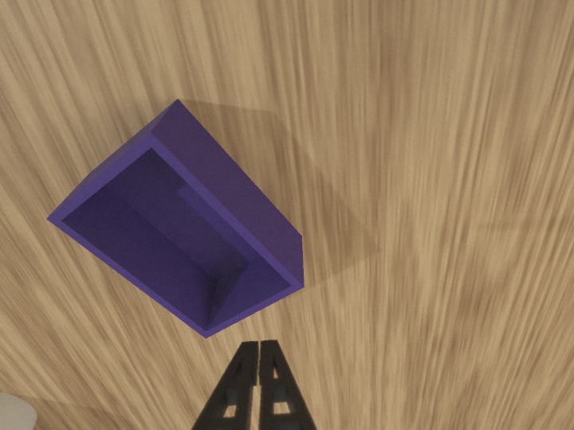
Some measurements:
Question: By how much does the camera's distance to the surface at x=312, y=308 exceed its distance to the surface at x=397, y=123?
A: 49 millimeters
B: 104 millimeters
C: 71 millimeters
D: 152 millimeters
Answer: C

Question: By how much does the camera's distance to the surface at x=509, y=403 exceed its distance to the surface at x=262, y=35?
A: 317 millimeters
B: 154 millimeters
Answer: B

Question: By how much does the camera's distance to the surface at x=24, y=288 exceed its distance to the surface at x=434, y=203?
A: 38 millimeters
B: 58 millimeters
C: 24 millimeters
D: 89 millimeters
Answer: A

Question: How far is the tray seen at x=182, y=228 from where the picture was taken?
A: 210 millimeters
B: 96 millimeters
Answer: A

